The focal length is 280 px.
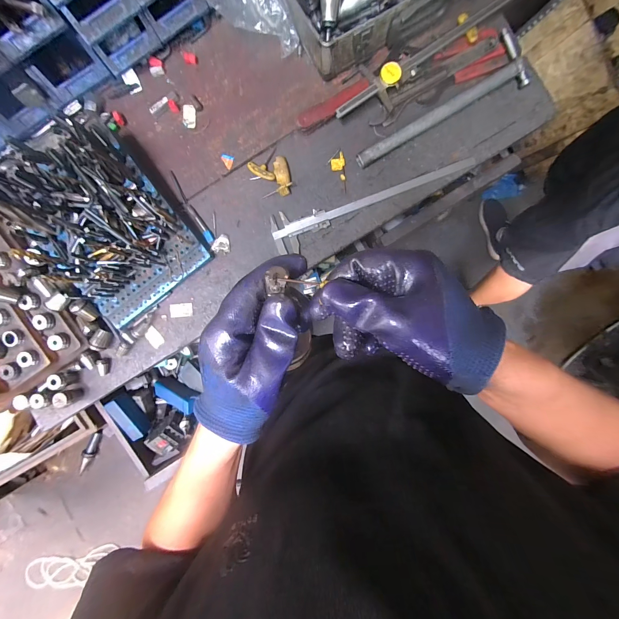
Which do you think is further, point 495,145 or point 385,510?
point 495,145

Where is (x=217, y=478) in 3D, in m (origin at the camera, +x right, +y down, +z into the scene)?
(-0.084, 0.155, 0.259)

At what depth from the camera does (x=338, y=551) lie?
0.602ft

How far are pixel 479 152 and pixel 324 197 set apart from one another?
0.299 metres

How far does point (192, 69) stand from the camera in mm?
541

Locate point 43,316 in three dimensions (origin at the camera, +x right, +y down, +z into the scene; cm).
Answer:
(-49.2, 1.3, 52.3)

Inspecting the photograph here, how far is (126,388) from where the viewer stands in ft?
2.118

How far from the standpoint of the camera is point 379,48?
0.517 meters

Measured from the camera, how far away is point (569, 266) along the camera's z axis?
0.688 m

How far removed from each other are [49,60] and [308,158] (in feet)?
1.651

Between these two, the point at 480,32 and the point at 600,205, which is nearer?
the point at 480,32

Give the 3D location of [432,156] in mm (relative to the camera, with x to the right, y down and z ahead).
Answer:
(233, -289, 537)

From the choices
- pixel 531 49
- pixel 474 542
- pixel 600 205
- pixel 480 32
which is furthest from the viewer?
pixel 531 49

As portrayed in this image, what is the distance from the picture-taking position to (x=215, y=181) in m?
0.548

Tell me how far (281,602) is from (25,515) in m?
1.940

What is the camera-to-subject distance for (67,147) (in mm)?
441

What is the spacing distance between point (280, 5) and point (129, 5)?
24.0cm

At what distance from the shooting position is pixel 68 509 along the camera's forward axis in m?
1.326

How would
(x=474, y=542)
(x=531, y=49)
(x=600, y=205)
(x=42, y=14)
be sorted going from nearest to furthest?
(x=474, y=542) → (x=42, y=14) → (x=600, y=205) → (x=531, y=49)

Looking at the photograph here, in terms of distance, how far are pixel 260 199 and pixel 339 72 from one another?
26.9 centimetres

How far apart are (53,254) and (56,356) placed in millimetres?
188

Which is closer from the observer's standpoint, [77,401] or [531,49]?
[77,401]

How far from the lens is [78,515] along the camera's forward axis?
1.317m
